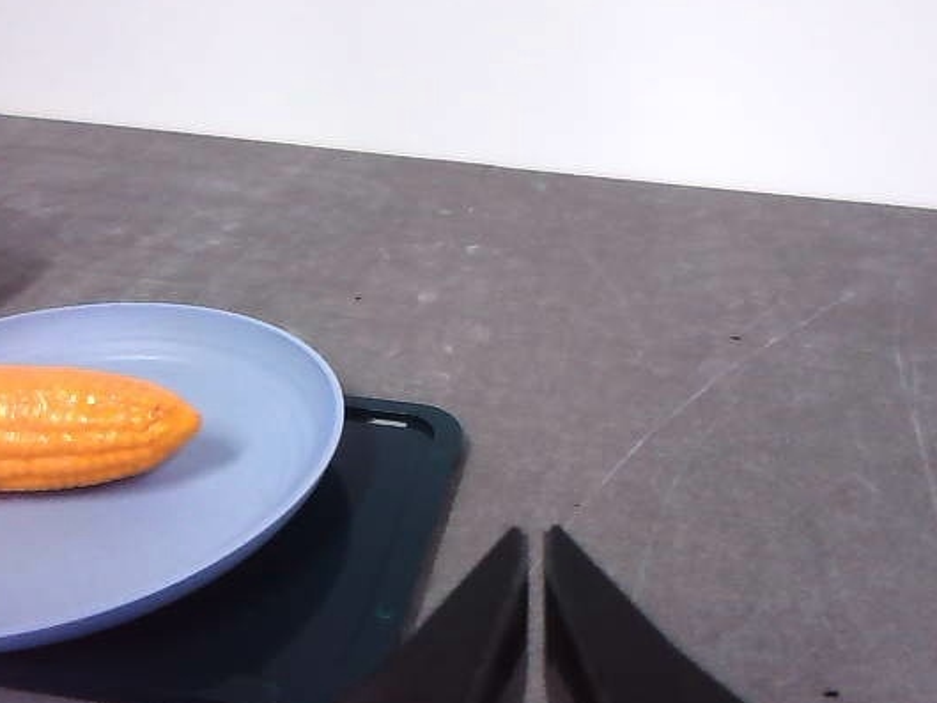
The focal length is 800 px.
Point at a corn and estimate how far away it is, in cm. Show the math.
Position in the image: (34, 427)
Opposite edges: (75, 369), (75, 486)
Size in the image = 486 - 369 = 117 px
Physical size ≈ 4.4 cm
Depth = focal length · physical size / size in the image = 800 · 4.4 / 117 = 30.1 cm
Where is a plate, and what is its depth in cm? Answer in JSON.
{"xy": [54, 565], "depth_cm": 27.1}
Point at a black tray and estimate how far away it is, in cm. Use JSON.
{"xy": [259, 648], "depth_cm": 25.1}
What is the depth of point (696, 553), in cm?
30.9
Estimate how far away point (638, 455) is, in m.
0.360
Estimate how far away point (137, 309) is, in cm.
38.2
